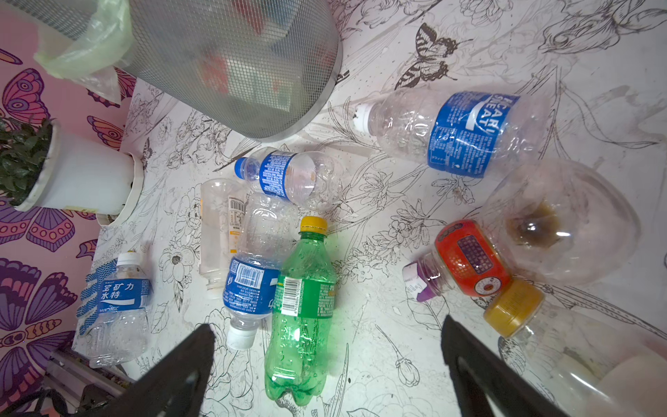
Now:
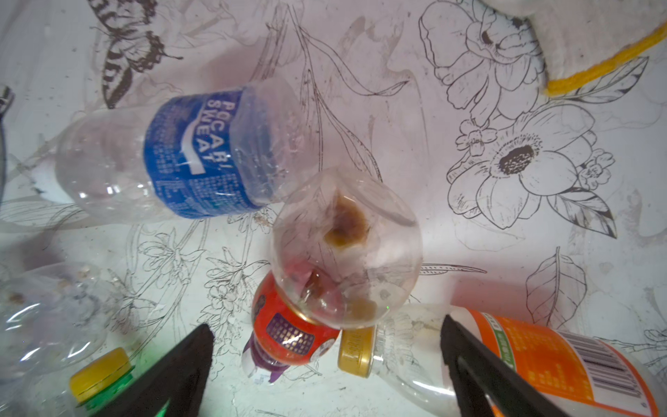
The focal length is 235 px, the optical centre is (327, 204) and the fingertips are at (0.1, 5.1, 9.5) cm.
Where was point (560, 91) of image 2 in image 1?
out of view
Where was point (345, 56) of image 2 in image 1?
[595, 109]
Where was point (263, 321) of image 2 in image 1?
[454, 237]
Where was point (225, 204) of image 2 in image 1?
[471, 154]
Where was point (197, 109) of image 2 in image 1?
[486, 97]
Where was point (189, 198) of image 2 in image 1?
[451, 142]
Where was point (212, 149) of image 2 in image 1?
[490, 117]
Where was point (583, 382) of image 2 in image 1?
out of view
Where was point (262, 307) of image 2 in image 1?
[456, 230]
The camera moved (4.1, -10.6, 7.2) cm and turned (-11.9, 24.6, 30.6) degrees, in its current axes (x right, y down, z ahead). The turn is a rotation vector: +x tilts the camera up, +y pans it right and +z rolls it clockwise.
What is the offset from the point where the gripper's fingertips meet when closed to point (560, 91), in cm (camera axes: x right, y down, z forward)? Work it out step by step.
Same point in image 1: out of view, so can't triangulate
Estimated depth ~ 14.6 cm
Right of the camera ~ 14.5 cm
Down from the camera ~ -6.5 cm
Offset = (right, down, depth) - fingertips = (14.5, -6.5, 14.6) - (0.1, 5.1, 9.5) = (14.4, -11.6, 5.1) cm
If I closed now, would that point be between the fingertips? no
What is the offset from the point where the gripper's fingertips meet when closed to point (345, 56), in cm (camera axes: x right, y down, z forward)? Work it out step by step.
Same point in image 1: (595, 109)
Lens distortion: small
With the camera's turn undone = (595, 109) rotated by (11.9, -24.6, -30.6) degrees = (379, -5)
Shift in y = -5 - 56 = -61 px
Pixels from centre = -5 - 204 = -209 px
Depth = (focal length * move down - pixels from centre * move ahead) / shift = (235 * (-10.6) - (-209) * 7.2) / (-61) = (-2491 - (-1504.8)) / (-61) = -986.2 / (-61) = 16.2 cm
Right of the camera ~ 1.3 cm
Down from the camera ~ -9.5 cm
Offset = (right, down, depth) - fingertips = (1.3, -9.5, 16.2) - (0.1, 5.1, 9.5) = (1.2, -14.6, 6.7) cm
If I closed now, would that point be between the fingertips? no
